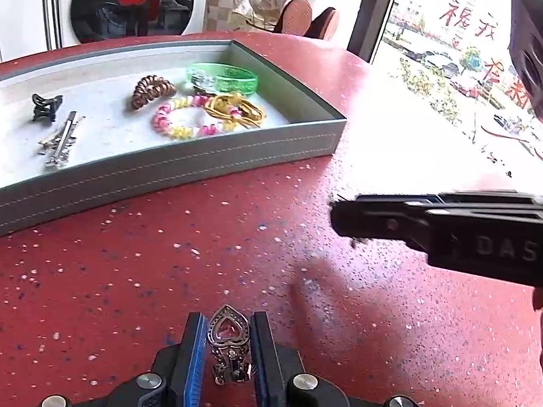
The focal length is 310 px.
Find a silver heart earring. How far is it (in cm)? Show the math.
Pixel: (228, 342)
Endpoints: (226, 304), (232, 381)
Span in the image = √((232 - 226)² + (381 - 304)²) = 77 px
Real span ≈ 3.2 cm
Distance = focal length × real span / span in the image = 310 × 3.2 / 77 = 12.9 cm
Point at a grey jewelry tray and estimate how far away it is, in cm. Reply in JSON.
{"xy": [150, 186], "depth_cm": 19.4}
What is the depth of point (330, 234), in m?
0.20
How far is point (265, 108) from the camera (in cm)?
28.5
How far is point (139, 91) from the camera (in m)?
0.26
